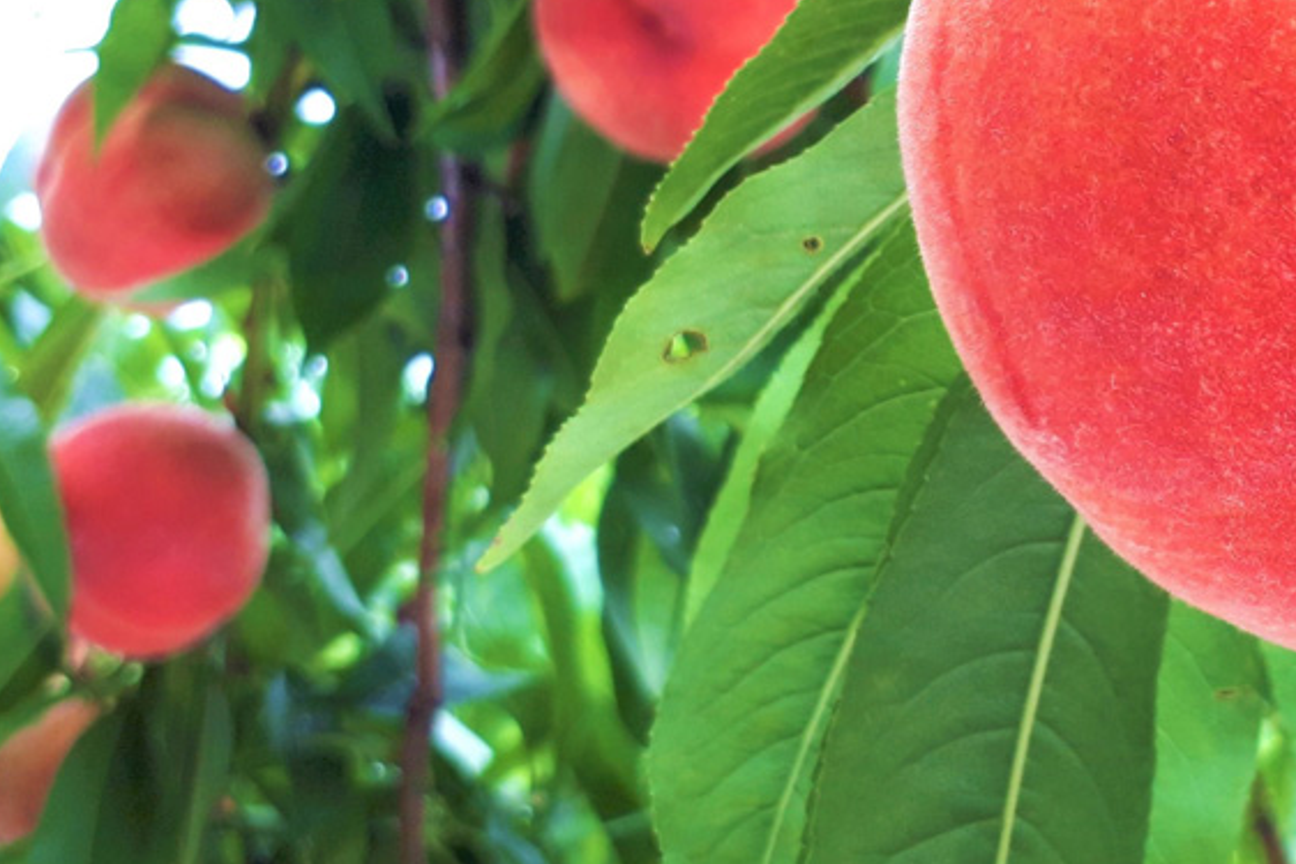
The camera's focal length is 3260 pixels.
distance from camera to the green leaf located at [722, 298]? Roughly is fine. Use a full sentence. The depth of the green leaf located at [722, 298] is 29 centimetres.
